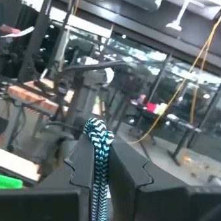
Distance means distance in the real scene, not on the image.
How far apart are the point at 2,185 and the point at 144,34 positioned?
4.44 metres

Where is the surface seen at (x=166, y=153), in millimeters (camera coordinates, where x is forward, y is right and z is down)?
(4479, 1110, 880)

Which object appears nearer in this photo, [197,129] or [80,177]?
[80,177]

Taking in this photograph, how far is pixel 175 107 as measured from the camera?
15.287ft

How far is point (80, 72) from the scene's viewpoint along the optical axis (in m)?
0.50

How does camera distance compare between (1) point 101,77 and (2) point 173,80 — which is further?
(2) point 173,80

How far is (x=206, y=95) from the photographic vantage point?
15.287 feet

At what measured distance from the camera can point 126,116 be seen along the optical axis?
4432 mm

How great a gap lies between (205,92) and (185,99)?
1.406ft

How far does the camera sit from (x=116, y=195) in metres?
0.08

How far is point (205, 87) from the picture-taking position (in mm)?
4636

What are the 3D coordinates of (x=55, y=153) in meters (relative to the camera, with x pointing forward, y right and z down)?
(0.374, -0.100, 0.077)

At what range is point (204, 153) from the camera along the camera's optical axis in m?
4.76

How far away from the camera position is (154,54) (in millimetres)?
4526

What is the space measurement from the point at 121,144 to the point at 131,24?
469.0 centimetres

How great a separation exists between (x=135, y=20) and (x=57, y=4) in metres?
1.67

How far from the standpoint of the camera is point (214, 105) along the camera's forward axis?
184.81 inches

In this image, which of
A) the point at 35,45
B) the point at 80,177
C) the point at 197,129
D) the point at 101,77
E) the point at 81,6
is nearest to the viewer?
the point at 80,177

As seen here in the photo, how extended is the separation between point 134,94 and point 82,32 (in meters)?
1.70

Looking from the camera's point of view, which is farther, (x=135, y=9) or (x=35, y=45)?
(x=135, y=9)

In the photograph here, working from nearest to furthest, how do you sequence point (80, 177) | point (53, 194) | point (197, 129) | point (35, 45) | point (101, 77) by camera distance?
1. point (53, 194)
2. point (80, 177)
3. point (101, 77)
4. point (35, 45)
5. point (197, 129)

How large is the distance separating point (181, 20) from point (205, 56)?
2.852ft

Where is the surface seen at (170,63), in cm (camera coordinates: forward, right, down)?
(455.2, 122.4, -96.5)
